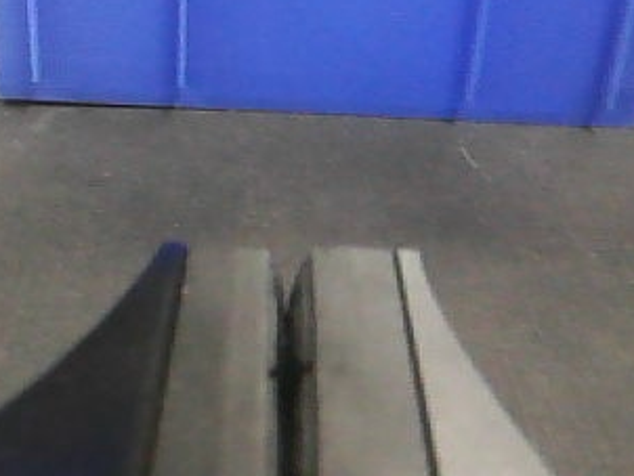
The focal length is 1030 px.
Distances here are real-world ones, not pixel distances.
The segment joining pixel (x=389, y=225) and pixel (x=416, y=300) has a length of 31 cm.
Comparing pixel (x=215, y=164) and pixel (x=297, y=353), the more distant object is pixel (x=215, y=164).
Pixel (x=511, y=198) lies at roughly 44 cm from the camera.
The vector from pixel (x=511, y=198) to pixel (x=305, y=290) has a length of 34 cm.
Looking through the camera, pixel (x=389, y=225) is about 42 cm away.
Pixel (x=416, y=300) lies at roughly 11 cm from the camera.
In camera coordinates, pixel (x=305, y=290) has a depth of 11 cm.
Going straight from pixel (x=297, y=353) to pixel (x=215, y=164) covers 35 cm.
